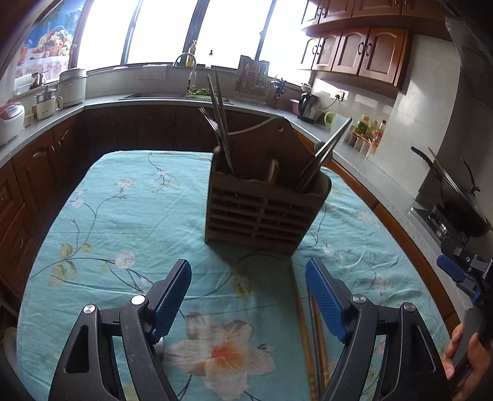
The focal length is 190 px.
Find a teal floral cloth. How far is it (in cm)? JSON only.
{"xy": [134, 216], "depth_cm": 29.5}
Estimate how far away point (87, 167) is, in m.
1.053
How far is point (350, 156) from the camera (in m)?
0.790
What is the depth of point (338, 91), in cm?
145.1
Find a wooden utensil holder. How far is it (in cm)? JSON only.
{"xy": [254, 213], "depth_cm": 26.2}
